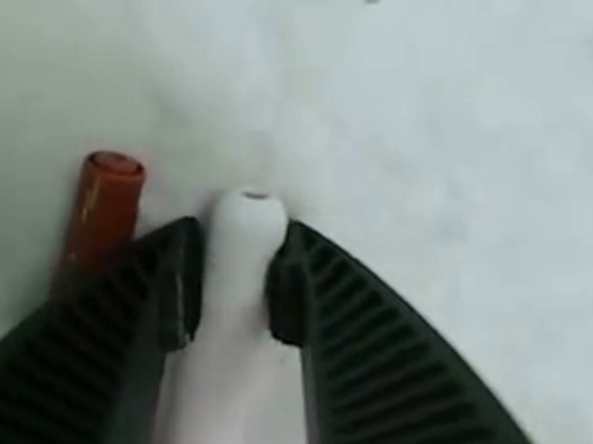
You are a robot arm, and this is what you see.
how far away is point (572,291) from the camera in this shot
Tell me briefly.
In camera coordinates, point (572,291) has a depth of 14.4 cm.
Work out how far the red marker @ (100,209) is from the camera's viewpoint. Tell me briefly.
The red marker @ (100,209) is at a depth of 13.5 cm.
From the camera, how far is point (188,248)? Tell me briefly.
Point (188,248) sits 12.7 cm from the camera.
What's nearer the camera in this picture, point (417,24) or point (570,387)? Tell me briefly.
In the comparison between point (417,24) and point (570,387), the closer to the camera is point (417,24).
Distance, the red marker @ (100,209) to point (572,291)? Tell me briefly.
The direct distance between the red marker @ (100,209) and point (572,291) works out to 8.3 cm.
From where the camera is, is point (13,430) the more distant one compared to the white pen @ (249,216)?
No
Could you estimate how far point (215,359) is from the camera? Tell me briefly.
From the viewpoint of this photo, point (215,359) is 13.7 cm away.
